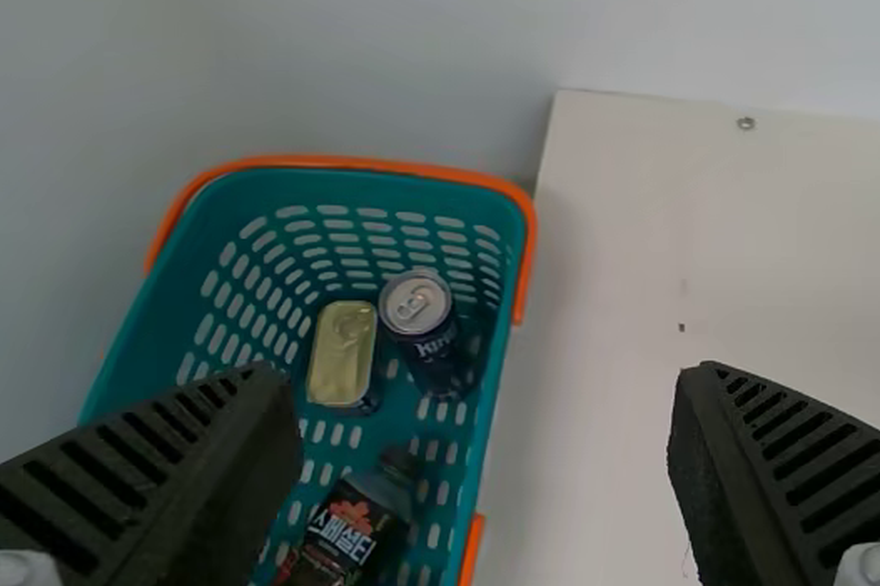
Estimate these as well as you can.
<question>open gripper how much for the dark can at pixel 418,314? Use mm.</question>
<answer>48 millimetres.</answer>
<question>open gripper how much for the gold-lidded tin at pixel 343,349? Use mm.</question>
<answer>56 millimetres.</answer>
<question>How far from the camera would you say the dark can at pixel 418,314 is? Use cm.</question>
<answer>49 centimetres.</answer>
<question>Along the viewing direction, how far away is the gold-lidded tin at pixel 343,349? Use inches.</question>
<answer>23 inches.</answer>
